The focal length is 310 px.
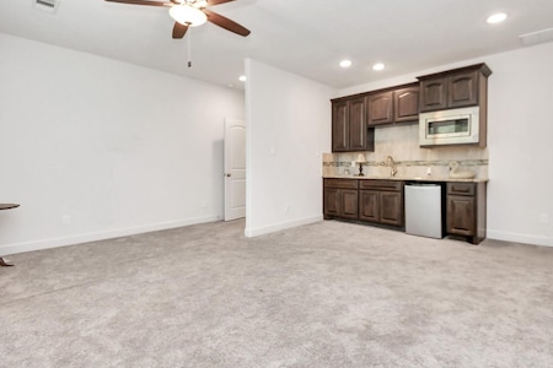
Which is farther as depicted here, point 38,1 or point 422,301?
point 38,1

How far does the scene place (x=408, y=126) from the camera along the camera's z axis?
529cm

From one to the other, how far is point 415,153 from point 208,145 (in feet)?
12.1

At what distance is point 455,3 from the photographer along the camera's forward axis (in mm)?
2938

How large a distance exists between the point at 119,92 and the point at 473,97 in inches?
200

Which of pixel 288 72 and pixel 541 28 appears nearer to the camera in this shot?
pixel 541 28

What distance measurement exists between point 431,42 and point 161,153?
433 centimetres

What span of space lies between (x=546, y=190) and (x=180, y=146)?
545 cm

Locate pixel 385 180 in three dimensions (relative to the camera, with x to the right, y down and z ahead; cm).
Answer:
(178, -6, 505)

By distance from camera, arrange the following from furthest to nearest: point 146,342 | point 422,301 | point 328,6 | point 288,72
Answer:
point 288,72 > point 328,6 > point 422,301 > point 146,342

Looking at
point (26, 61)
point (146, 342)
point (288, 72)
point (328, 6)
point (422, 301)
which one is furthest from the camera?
point (288, 72)

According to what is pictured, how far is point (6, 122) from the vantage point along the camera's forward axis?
389 cm

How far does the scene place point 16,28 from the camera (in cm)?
368

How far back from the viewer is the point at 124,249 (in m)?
4.06

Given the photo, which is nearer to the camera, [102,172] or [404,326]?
[404,326]

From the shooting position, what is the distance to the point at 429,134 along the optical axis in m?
4.60

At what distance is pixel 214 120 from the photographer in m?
5.97

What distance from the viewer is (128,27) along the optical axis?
3579 millimetres

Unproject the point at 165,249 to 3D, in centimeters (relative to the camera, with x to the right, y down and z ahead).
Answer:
(-140, 82, 404)

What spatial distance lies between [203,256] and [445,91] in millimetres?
4002

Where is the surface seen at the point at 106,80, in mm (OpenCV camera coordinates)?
(-2466, -1519, 4608)

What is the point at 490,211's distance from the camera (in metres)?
4.43

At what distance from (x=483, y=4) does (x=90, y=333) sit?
169 inches
